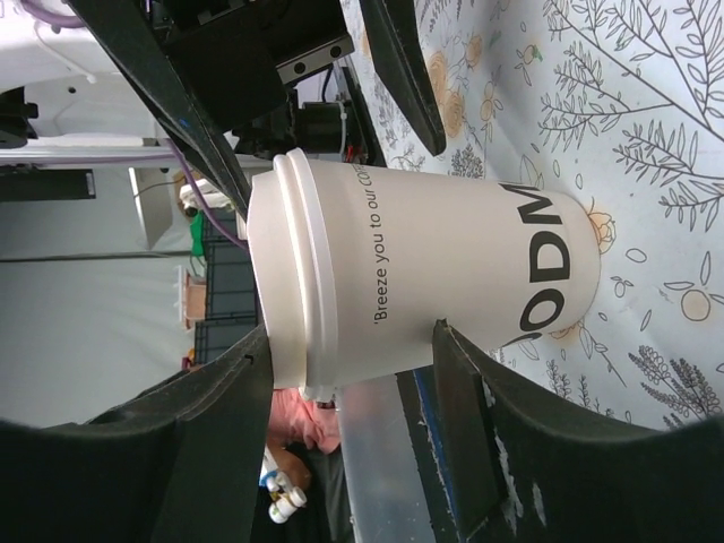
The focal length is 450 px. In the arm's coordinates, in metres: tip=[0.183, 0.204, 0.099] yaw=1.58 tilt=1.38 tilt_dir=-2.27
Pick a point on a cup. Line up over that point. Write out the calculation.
Cup: at (419, 273)
Spot straight below the gripper: (514, 321)
Error right in the picture ≈ 0.010 m, ignoring height (the point only appears left of the landing spot because of the viewpoint)
Error up in the picture ≈ 0.021 m
Picture right, in the arm's axes = (cos(yaw), sin(yaw)) = (cos(1.58), sin(1.58)) = (-0.009, 1.000)
Picture up, in the arm's axes = (-sin(yaw), cos(yaw)) = (-1.000, -0.009)
Move = error right × picture right + error up × picture up = 0.010 × (-0.009, 1.000) + 0.021 × (-1.000, -0.009) = (-0.021, 0.010) m
Goal = tip + move = (0.183, 0.204) + (-0.021, 0.010) = (0.162, 0.214) m
Length of the move = √((-0.021)² + 0.010²) = 0.023 m
Lined up before moving (within 0.02 m)? 0.023 ≥ 0.02, so no
